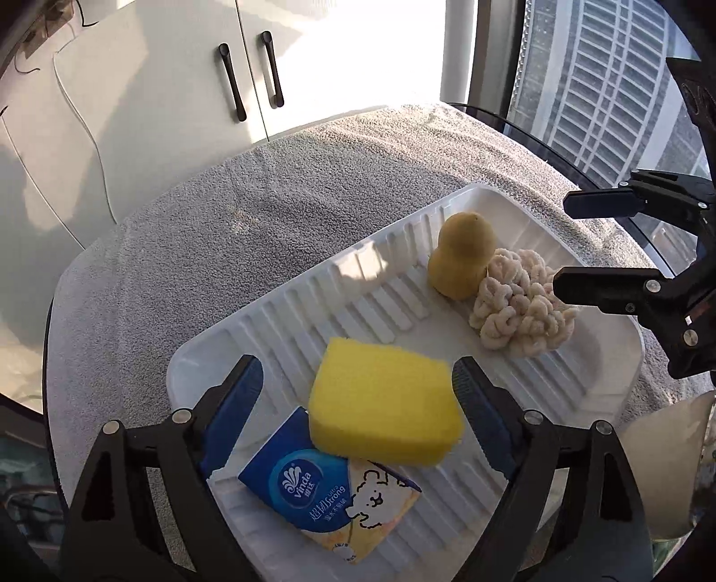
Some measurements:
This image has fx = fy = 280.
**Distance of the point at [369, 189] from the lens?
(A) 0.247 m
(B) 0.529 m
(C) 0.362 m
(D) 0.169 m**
A

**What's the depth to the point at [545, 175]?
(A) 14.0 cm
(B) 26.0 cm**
B

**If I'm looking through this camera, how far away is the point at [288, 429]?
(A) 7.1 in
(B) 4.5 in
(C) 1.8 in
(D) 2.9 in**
B

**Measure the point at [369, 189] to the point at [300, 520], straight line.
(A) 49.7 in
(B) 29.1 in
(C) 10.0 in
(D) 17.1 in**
C

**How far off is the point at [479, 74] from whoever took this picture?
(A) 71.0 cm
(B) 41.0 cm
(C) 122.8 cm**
B

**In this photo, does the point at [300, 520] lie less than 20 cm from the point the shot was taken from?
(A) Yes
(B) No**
A

